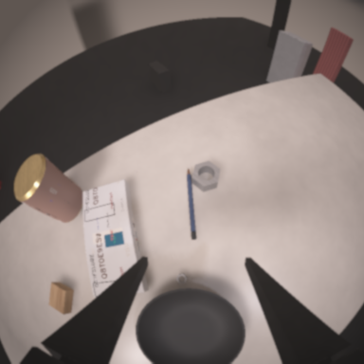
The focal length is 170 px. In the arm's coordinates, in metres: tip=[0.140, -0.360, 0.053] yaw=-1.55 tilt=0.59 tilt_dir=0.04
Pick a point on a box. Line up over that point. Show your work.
Box: at (109, 235)
Spot straight below the gripper: (197, 262)
Error right in the image ≈ -0.122 m
Error up in the image ≈ 0.029 m
Image right, in the arm's axes = (cos(yaw), sin(yaw)) = (cos(-1.55), sin(-1.55)) = (0.021, -1.000)
Image up, in the arm's axes = (-sin(yaw), cos(yaw)) = (1.000, 0.021)
Move = error right × image right + error up × image up = -0.122 × (0.021, -1.000) + 0.029 × (1.000, 0.021) = (0.026, 0.123) m
Target = tip + move = (0.140, -0.360) + (0.026, 0.123) = (0.166, -0.237) m
Distance to move = √(0.026² + 0.123²) = 0.126 m
Lined up before moving (within 0.02 m)? 0.126 ≥ 0.02, so no
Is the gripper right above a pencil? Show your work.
Pencil: at (191, 206)
Spot straight below the gripper: (197, 262)
Error right in the image ≈ -0.010 m
Error up in the image ≈ 0.080 m
Image right, in the arm's axes = (cos(yaw), sin(yaw)) = (cos(-1.55), sin(-1.55)) = (0.021, -1.000)
Image up, in the arm's axes = (-sin(yaw), cos(yaw)) = (1.000, 0.021)
Move = error right × image right + error up × image up = -0.010 × (0.021, -1.000) + 0.080 × (1.000, 0.021) = (0.080, 0.012) m
Target = tip + move = (0.140, -0.360) + (0.080, 0.012) = (0.220, -0.348) m
Distance to move = √(0.080² + 0.012²) = 0.081 m
Lined up (within 0.02 m)? 0.081 ≥ 0.02, so no
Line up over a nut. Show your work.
Nut: at (179, 281)
Spot straight below the gripper: (197, 262)
Error right in the image ≈ -0.024 m
Error up in the image ≈ -0.026 m
Image right, in the arm's axes = (cos(yaw), sin(yaw)) = (cos(-1.55), sin(-1.55)) = (0.021, -1.000)
Image up, in the arm's axes = (-sin(yaw), cos(yaw)) = (1.000, 0.021)
Move = error right × image right + error up × image up = -0.024 × (0.021, -1.000) + (-0.026) × (1.000, 0.021) = (-0.027, 0.023) m
Target = tip + move = (0.140, -0.360) + (-0.027, 0.023) = (0.113, -0.337) m
Distance to move = √((-0.027)² + 0.023²) = 0.035 m
Lined up before moving (within 0.02 m)? 0.035 ≥ 0.02, so no
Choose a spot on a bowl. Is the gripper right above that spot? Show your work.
Bowl: at (190, 328)
Spot straight below the gripper: (197, 262)
Error right in the image ≈ -0.010 m
Error up in the image ≈ -0.095 m
Image right, in the arm's axes = (cos(yaw), sin(yaw)) = (cos(-1.55), sin(-1.55)) = (0.021, -1.000)
Image up, in the arm's axes = (-sin(yaw), cos(yaw)) = (1.000, 0.021)
Move = error right × image right + error up × image up = -0.010 × (0.021, -1.000) + (-0.095) × (1.000, 0.021) = (-0.095, 0.008) m
Target = tip + move = (0.140, -0.360) + (-0.095, 0.008) = (0.045, -0.352) m
Distance to move = √((-0.095)² + 0.008²) = 0.095 m
Lined up (within 0.02 m)? 0.095 ≥ 0.02, so no
